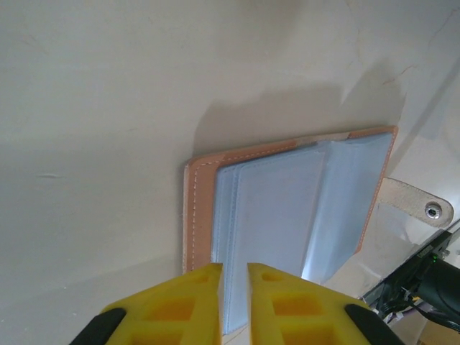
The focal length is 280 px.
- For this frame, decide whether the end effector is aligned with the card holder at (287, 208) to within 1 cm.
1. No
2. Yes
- 1
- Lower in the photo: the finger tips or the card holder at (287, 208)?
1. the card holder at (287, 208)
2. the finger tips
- 2
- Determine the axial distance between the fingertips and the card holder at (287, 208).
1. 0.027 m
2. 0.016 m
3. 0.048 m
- 3
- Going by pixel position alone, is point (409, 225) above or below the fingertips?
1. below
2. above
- 2
